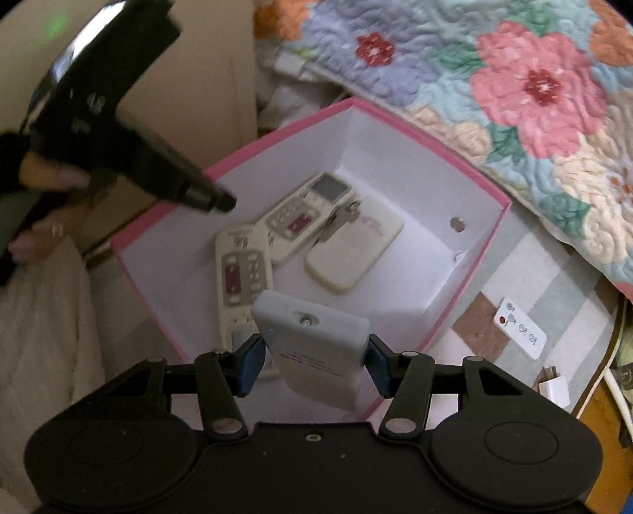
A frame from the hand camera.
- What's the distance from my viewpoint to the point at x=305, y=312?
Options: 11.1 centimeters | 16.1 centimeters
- 11.1 centimeters
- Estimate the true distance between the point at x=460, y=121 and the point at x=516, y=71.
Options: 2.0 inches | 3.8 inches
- 3.8 inches
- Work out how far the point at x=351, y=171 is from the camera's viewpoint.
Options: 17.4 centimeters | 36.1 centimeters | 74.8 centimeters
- 36.1 centimeters
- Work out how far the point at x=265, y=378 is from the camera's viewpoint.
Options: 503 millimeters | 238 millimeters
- 238 millimeters
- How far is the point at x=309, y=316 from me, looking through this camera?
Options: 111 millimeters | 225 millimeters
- 111 millimeters
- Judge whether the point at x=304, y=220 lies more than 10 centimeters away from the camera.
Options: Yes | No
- Yes
